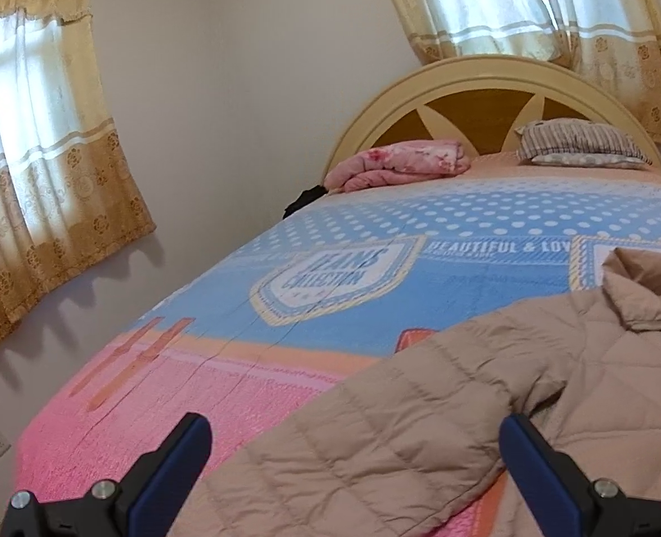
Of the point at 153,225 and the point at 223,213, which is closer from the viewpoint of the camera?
the point at 153,225

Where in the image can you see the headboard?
(491, 96)

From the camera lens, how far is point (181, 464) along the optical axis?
3.20 inches

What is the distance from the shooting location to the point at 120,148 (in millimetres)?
1321

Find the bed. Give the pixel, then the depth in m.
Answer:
(340, 247), 0.778 m

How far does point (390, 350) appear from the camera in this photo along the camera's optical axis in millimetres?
391

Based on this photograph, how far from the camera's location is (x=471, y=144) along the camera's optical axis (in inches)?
62.18

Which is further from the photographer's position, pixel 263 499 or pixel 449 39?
pixel 449 39

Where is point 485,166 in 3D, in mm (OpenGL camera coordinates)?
(661, 466, -1356)

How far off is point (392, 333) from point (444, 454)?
8.62 inches

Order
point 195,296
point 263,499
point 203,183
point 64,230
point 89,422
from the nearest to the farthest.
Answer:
point 263,499 < point 89,422 < point 195,296 < point 64,230 < point 203,183

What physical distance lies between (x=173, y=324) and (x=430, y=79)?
1621 mm

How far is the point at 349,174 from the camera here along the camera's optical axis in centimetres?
140.4

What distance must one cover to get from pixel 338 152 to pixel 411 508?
1938 mm

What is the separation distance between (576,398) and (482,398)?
0.079 m

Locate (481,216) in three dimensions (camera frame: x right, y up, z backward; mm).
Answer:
(352, 130, -752)

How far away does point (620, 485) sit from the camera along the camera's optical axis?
12.1cm

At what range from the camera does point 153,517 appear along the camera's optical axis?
0.197ft

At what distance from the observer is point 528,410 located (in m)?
0.217
